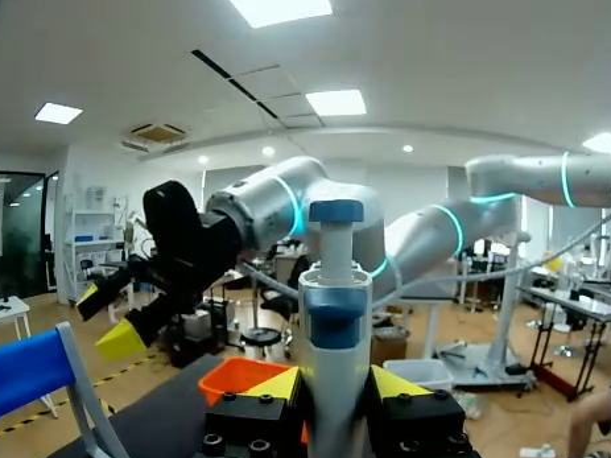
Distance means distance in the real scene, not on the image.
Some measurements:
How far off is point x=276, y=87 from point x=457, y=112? 2.06m
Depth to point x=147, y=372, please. 1.80m
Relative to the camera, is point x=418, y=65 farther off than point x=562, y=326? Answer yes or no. no
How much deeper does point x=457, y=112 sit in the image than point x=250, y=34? 1.01m
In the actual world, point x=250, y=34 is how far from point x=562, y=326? 4.81m
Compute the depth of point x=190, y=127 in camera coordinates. 3.69m
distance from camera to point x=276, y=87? 2.67m
